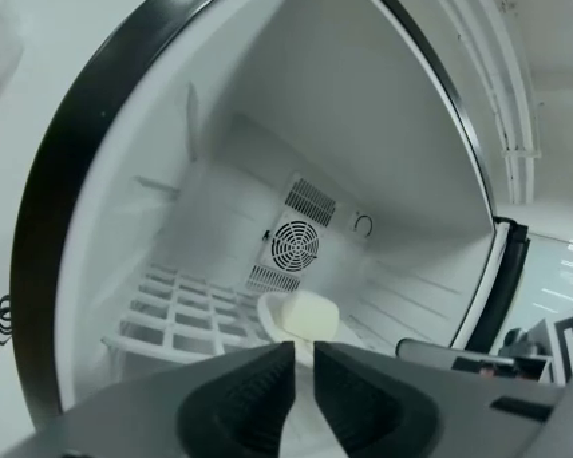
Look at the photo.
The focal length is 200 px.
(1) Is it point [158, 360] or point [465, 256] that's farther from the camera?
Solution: It would be point [465, 256].
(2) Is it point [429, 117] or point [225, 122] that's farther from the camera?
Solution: It would be point [225, 122].
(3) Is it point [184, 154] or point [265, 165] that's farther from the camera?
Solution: It would be point [265, 165].
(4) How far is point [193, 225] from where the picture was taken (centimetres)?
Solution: It's 25.0 centimetres away.
